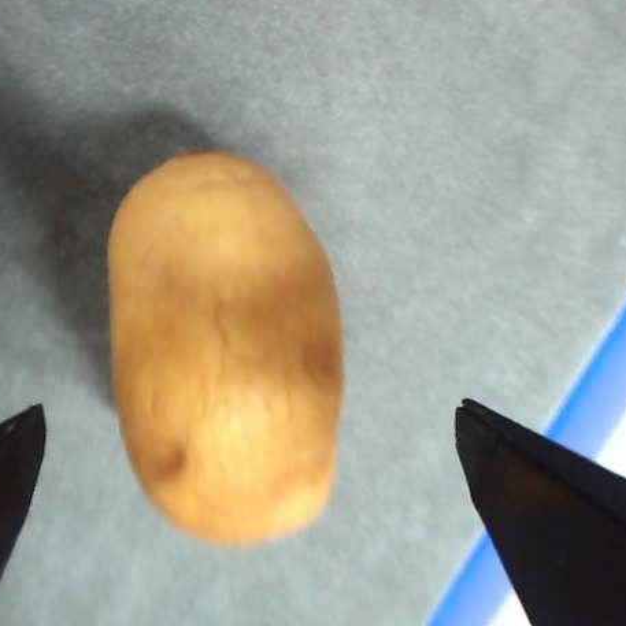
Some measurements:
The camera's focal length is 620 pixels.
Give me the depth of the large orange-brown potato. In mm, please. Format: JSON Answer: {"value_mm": 130}
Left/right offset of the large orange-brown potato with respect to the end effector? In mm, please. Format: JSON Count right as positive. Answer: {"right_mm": -5}
